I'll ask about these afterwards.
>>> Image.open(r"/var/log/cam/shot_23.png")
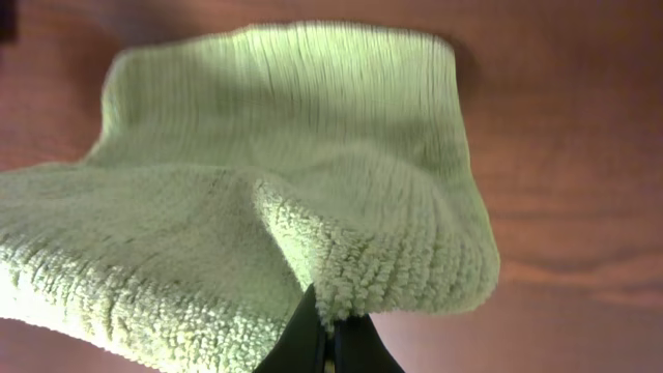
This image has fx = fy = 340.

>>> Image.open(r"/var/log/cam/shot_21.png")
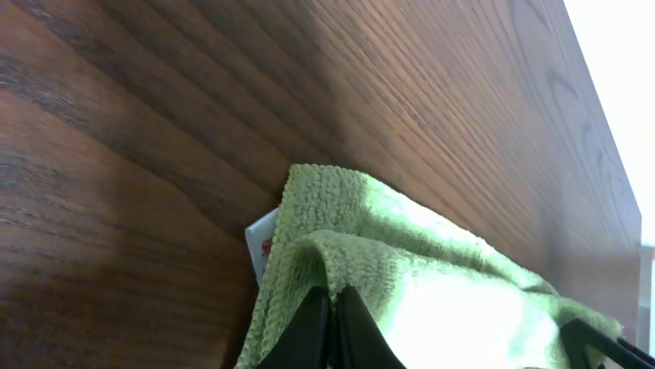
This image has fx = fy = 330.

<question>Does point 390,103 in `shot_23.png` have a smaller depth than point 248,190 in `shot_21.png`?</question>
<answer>No</answer>
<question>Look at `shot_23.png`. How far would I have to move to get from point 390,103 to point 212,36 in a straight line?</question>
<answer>~16.3 centimeters</answer>
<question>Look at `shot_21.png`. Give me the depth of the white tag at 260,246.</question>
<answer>~11.1 centimeters</answer>
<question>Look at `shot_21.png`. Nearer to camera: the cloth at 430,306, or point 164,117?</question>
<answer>Point 164,117</answer>
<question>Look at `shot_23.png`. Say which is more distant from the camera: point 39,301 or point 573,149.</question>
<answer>Point 573,149</answer>
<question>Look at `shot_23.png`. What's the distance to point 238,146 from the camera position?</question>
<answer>~26.7 centimeters</answer>
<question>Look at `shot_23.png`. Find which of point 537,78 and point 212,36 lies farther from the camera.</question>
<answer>Point 212,36</answer>
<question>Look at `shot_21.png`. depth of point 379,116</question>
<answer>~15.3 centimeters</answer>
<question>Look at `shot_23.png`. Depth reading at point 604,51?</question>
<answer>~21.9 centimeters</answer>
